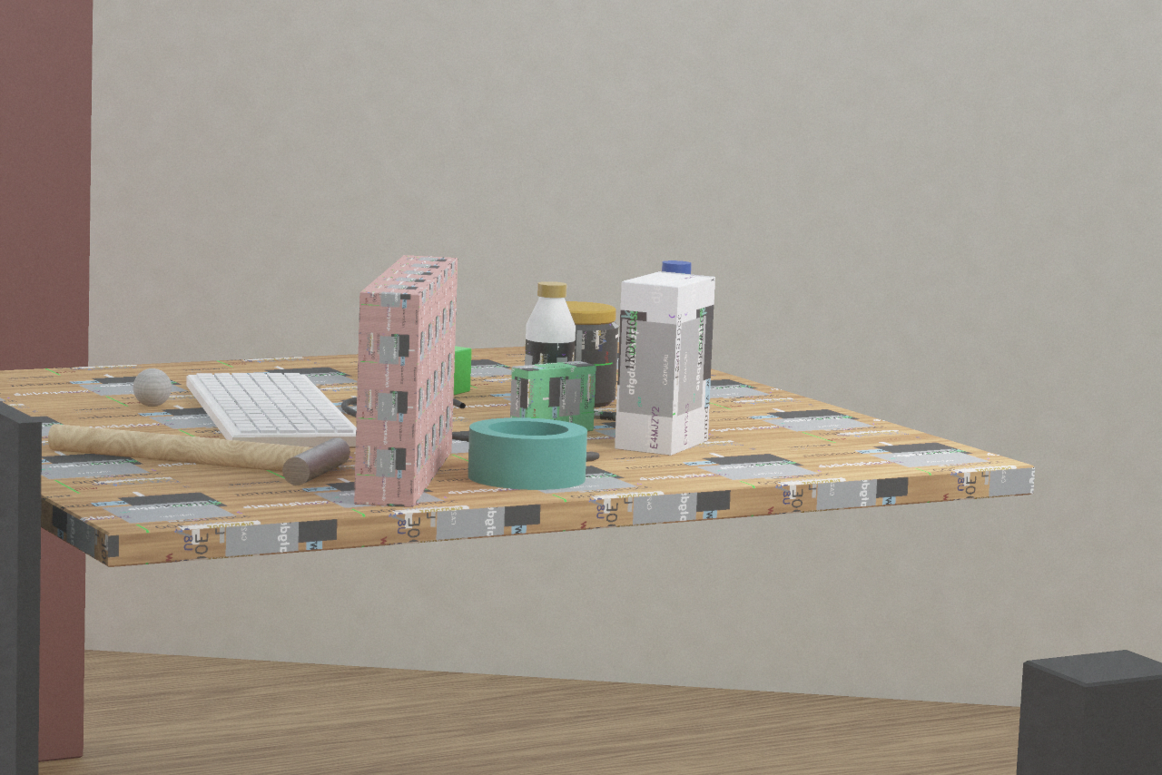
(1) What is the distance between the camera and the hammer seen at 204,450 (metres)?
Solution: 3.00
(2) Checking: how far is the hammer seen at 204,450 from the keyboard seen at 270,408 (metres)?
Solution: 0.24
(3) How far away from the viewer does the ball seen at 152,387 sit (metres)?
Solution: 3.29
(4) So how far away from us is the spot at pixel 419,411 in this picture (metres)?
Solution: 2.86
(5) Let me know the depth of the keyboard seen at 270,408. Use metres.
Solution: 3.23
